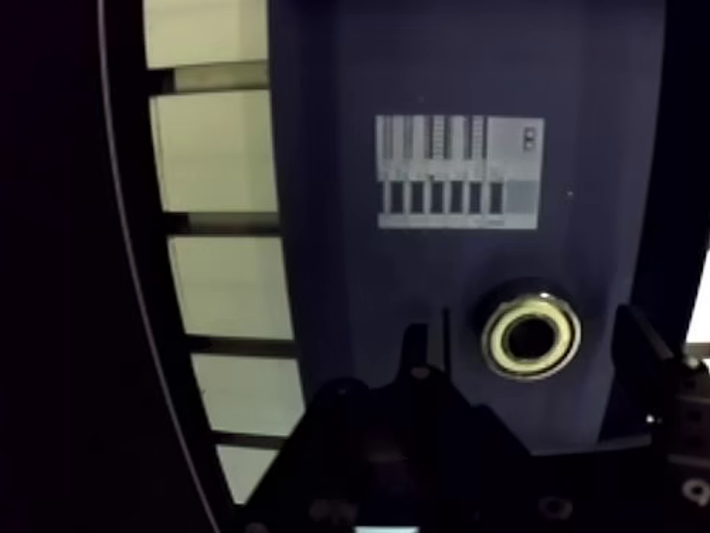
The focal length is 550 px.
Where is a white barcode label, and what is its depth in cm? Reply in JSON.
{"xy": [457, 159], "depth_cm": 16.0}
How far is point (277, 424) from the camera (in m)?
0.213
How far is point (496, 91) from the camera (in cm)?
15.2
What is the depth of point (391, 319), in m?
0.184
